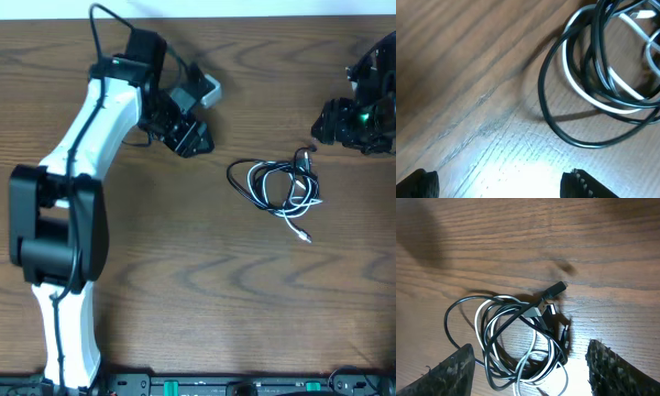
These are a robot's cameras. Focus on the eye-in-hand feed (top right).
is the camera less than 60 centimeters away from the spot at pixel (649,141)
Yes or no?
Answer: Yes.
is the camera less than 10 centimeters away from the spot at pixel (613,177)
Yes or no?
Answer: No.
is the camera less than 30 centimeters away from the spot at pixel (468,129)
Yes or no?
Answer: Yes.
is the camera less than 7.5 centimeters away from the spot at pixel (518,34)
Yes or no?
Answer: No.
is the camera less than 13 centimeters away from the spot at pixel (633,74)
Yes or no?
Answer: No.
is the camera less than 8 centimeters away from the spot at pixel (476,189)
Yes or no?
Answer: No.
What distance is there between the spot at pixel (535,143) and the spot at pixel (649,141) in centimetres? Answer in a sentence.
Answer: The spot at pixel (535,143) and the spot at pixel (649,141) are 12.0 centimeters apart.
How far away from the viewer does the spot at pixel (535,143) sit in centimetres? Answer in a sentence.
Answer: In camera coordinates, the spot at pixel (535,143) has a depth of 18.6 centimeters.
